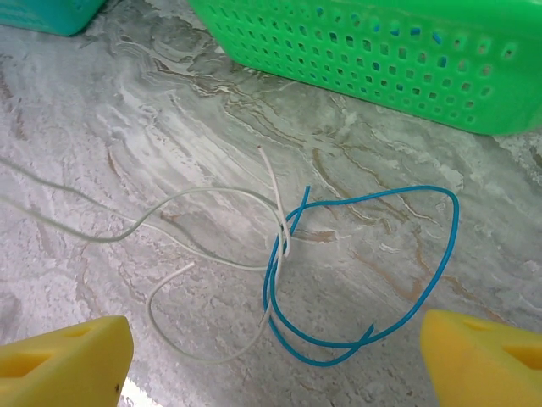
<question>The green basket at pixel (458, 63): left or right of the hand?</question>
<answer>Right</answer>
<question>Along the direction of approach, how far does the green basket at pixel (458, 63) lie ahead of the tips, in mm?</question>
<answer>~57 mm</answer>
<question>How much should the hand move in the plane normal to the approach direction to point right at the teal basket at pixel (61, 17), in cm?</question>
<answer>16.3 cm to the left / 9.4 cm up</answer>
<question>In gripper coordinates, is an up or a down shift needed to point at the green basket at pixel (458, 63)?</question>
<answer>Up</answer>
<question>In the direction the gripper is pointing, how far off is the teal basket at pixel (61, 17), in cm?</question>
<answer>~22.1 cm</answer>
